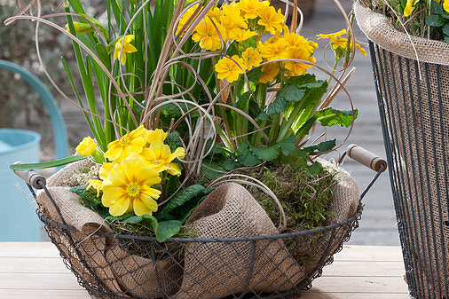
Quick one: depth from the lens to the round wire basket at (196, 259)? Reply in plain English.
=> It's 1.68 m away.
